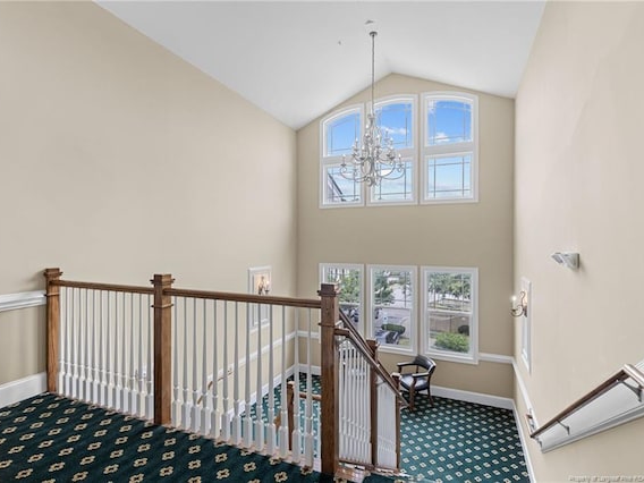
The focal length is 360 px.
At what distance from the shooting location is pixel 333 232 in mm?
7630

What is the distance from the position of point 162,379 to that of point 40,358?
1.43 m

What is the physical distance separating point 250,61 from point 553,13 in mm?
3798

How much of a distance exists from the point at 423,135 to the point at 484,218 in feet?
6.52

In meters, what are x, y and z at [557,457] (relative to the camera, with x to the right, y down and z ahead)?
(1.99, 1.82, 2.97)

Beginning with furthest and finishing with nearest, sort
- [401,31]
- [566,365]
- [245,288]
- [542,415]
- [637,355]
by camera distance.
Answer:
[245,288]
[401,31]
[542,415]
[566,365]
[637,355]

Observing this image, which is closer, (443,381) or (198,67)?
(198,67)

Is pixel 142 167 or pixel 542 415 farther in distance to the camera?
pixel 142 167

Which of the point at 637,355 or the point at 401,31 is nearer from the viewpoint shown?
the point at 637,355

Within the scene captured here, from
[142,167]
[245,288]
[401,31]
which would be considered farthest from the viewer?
[245,288]

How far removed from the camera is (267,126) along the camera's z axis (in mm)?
6811

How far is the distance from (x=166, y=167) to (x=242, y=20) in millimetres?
2037

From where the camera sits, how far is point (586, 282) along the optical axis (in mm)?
2319

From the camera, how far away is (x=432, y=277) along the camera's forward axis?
6942mm

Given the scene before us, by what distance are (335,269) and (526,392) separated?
13.5 feet

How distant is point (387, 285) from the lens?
23.9 feet

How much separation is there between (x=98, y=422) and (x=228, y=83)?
4.82 m

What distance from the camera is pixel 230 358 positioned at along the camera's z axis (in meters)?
5.53

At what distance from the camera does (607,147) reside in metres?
1.99

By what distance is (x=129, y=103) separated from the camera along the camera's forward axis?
4142 millimetres

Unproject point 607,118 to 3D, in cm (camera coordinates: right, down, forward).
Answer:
(161, -69, 198)

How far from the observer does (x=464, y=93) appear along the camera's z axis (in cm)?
658

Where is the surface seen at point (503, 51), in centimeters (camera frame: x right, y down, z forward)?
(243, -253, 470)
